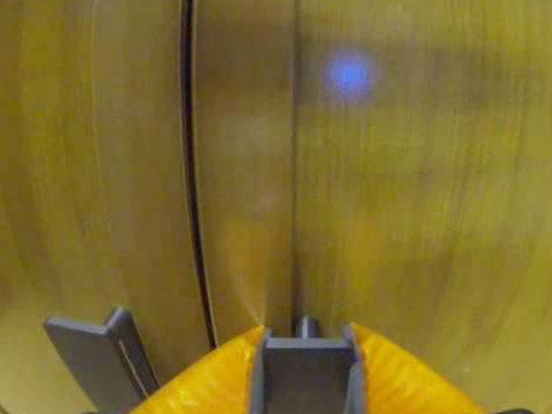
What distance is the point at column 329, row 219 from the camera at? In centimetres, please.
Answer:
About 13 centimetres.
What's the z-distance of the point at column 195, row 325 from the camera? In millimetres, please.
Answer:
That's 142 millimetres.
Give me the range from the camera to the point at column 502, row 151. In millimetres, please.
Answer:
Somewhere near 112 millimetres.
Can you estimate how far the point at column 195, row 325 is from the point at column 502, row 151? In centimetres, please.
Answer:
My estimate is 14 centimetres.
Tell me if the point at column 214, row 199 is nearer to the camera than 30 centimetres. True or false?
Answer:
True
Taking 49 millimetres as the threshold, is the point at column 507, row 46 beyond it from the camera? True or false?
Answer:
True
